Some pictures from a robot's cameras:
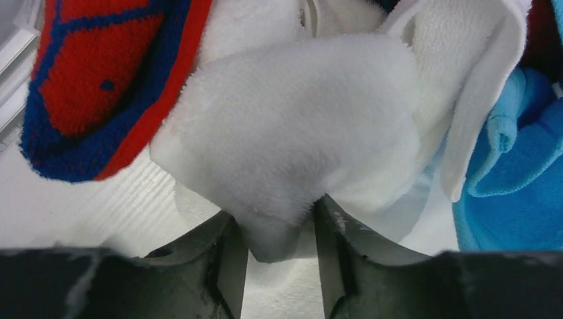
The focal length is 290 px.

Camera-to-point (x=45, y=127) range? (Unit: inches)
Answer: Around 3.6in.
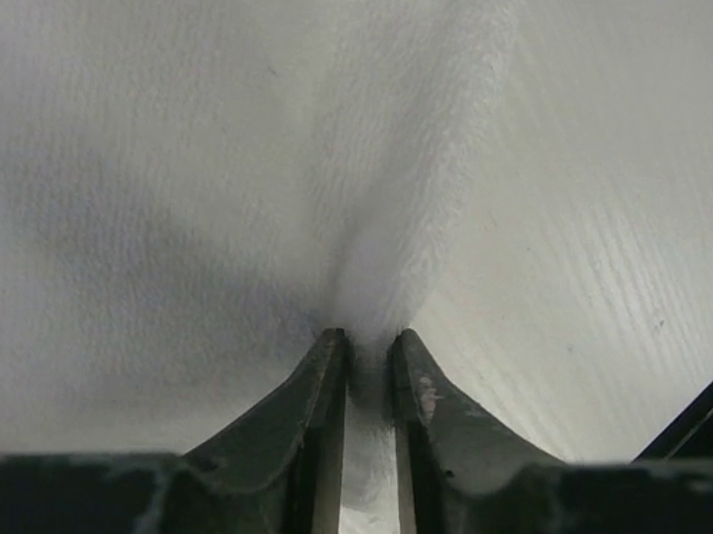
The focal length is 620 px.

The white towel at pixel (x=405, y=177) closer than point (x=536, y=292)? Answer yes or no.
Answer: Yes.
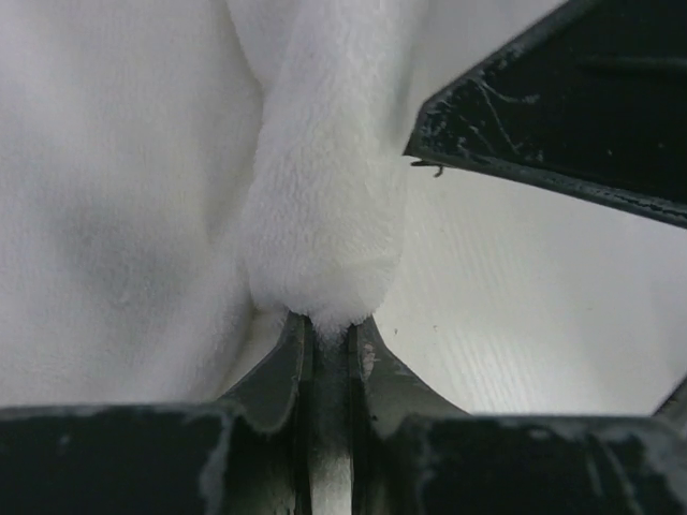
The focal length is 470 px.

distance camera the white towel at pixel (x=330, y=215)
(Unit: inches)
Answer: Around 4.9in.
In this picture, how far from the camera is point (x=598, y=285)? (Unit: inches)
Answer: Around 10.4in.
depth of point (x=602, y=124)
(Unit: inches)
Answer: Around 3.4in.
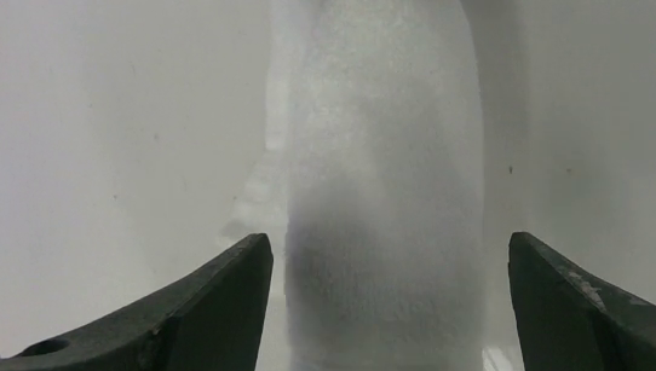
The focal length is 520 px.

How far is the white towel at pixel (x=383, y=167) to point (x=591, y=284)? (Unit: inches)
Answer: Around 2.5in.
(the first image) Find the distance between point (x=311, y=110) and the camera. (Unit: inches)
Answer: Around 4.1in.
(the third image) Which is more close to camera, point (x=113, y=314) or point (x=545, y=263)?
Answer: Point (x=113, y=314).
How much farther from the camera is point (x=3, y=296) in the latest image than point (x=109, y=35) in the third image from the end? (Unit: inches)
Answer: 8.7in.
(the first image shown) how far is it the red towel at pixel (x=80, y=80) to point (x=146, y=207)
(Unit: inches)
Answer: Around 4.3in.
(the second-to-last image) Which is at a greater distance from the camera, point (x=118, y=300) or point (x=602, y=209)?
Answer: Point (x=602, y=209).
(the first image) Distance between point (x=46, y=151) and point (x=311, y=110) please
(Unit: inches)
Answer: Around 3.5in.
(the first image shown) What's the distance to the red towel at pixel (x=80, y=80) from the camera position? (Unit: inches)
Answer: Around 3.5in.
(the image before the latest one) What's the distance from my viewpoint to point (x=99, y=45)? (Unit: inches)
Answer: Around 5.1in.
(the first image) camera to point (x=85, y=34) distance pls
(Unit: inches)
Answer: Around 3.4in.
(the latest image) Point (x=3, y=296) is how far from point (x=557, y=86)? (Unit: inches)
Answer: Around 13.3in.
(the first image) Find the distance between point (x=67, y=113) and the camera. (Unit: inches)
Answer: Around 3.6in.
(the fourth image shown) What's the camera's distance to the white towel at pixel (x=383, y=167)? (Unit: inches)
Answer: Around 5.7in.
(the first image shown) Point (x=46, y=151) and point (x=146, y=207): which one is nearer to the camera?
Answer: Point (x=46, y=151).
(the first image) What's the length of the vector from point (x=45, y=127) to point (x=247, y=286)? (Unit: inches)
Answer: Around 6.0in.
